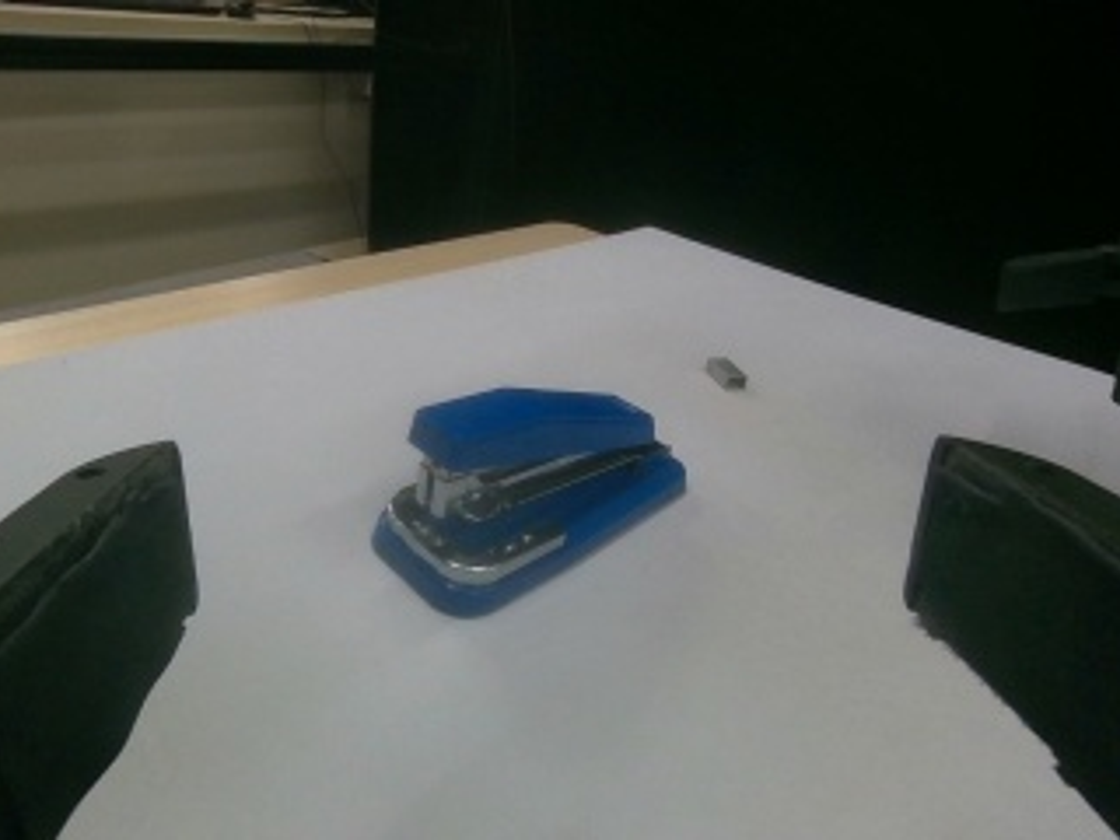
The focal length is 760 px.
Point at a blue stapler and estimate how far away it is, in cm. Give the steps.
Position in the image: (547, 467)
Opposite edges: (383, 559), (625, 403)
Size in the image = √((625 − 383)² + (559 − 403)²) = 288 px
True size ≈ 11.3 cm
Distance from the camera = focal length × true size ÷ size in the image = 760 × 11.3 ÷ 288 = 29.8 cm
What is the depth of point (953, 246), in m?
0.788
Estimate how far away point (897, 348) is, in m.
0.498
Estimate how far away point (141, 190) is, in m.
1.465
